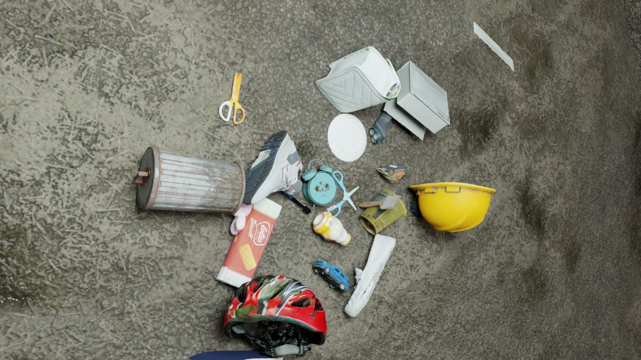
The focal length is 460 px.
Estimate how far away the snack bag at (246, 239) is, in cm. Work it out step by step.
Opposite edges: (269, 199), (231, 285)
True span across the view ≈ 22.6 cm
Span in the image = √((269 − 231)² + (285 − 199)²) = 94 px
Depth = focal length × true span ÷ span in the image = 460 × 22.6 ÷ 94 = 110.6 cm
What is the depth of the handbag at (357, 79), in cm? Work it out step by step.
Opposite edges: (323, 94), (391, 63)
True span across the view ≈ 19.5 cm
Span in the image = √((391 − 323)² + (94 − 63)²) = 75 px
Depth = focal length × true span ÷ span in the image = 460 × 19.5 ÷ 75 = 119.6 cm
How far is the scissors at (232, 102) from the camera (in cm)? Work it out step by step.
Opposite edges: (234, 73), (239, 124)
True span across the view ≈ 12.2 cm
Span in the image = √((239 − 234)² + (124 − 73)²) = 51 px
Depth = focal length × true span ÷ span in the image = 460 × 12.2 ÷ 51 = 110.0 cm
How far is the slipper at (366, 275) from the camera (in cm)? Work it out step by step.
Opposite edges: (385, 235), (347, 315)
True span across the view ≈ 24.4 cm
Span in the image = √((385 − 347)² + (315 − 235)²) = 89 px
Depth = focal length × true span ÷ span in the image = 460 × 24.4 ÷ 89 = 126.1 cm
